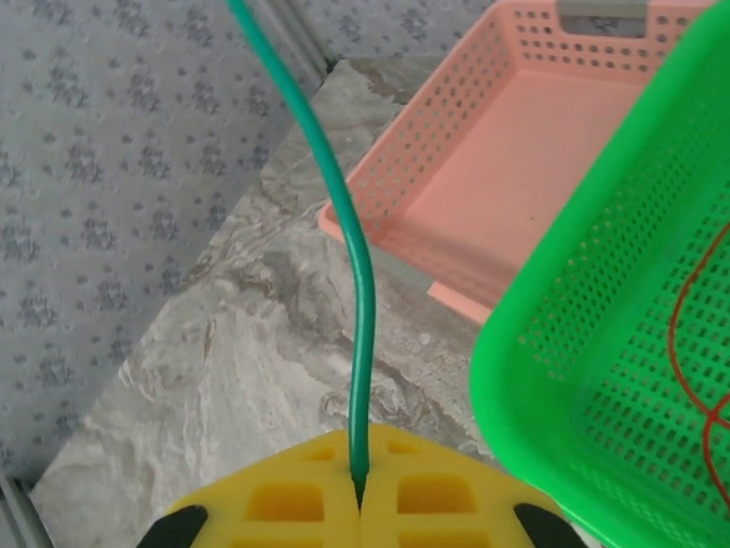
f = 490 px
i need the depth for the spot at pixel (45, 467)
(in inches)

Roughly 25.0 in.

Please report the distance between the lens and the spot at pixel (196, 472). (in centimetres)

About 46.3 cm.

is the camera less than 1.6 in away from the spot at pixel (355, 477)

No.

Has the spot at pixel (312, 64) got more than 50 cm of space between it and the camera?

Yes.

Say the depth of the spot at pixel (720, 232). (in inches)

Depth: 13.3 in.

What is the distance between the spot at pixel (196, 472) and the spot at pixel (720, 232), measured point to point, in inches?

I'd say 18.8 in.

